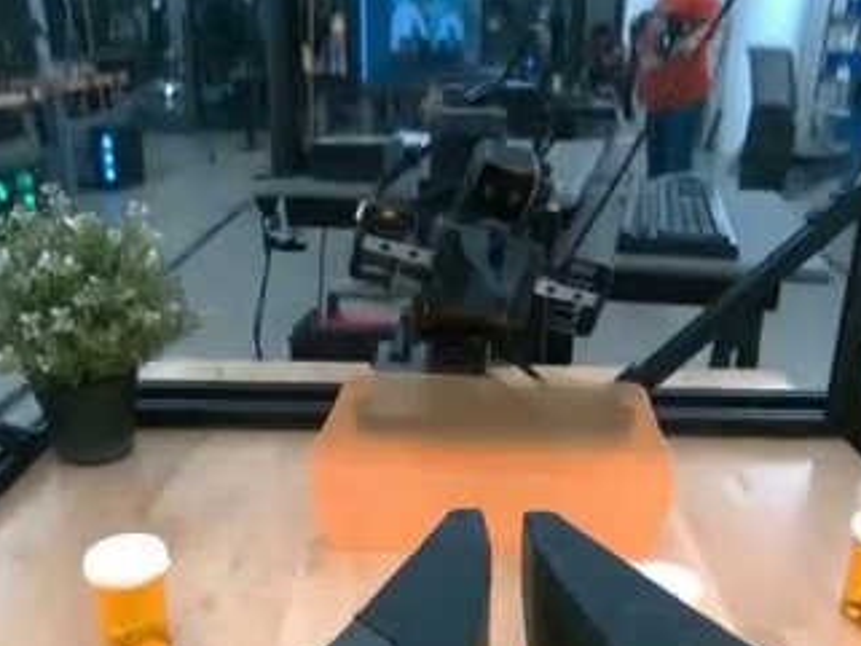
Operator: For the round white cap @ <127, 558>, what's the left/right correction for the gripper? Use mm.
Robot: 181 left
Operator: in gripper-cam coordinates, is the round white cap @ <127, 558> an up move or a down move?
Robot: down
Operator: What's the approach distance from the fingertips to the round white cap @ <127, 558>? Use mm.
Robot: 331
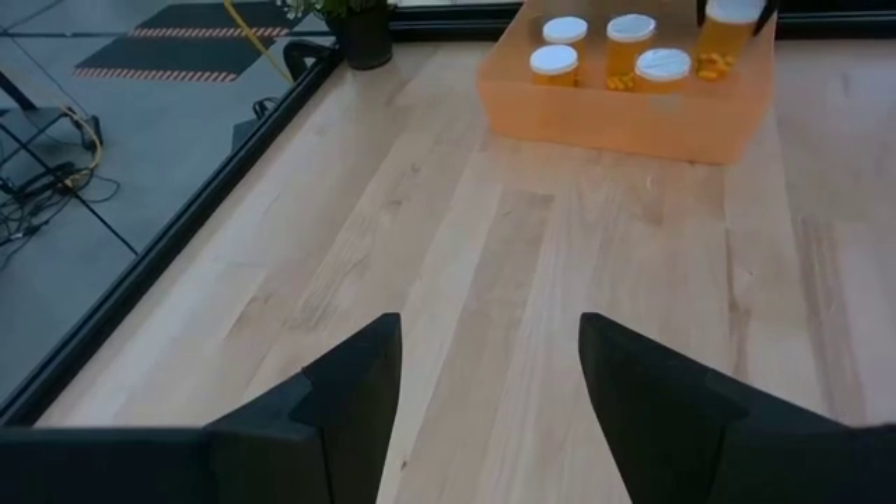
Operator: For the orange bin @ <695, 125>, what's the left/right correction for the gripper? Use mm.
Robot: 195 right
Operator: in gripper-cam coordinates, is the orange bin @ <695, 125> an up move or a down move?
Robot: up
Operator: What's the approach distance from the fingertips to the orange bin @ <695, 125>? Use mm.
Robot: 300
